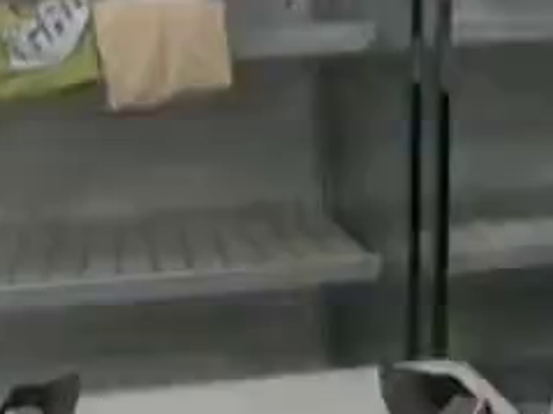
| distance from camera to the spot at pixel [378, 128] | 126.2 centimetres |
| depth to the spot at pixel [190, 45] | 113.3 centimetres |
| the spot at pixel [267, 42] depth (from camera) | 117.0 centimetres |
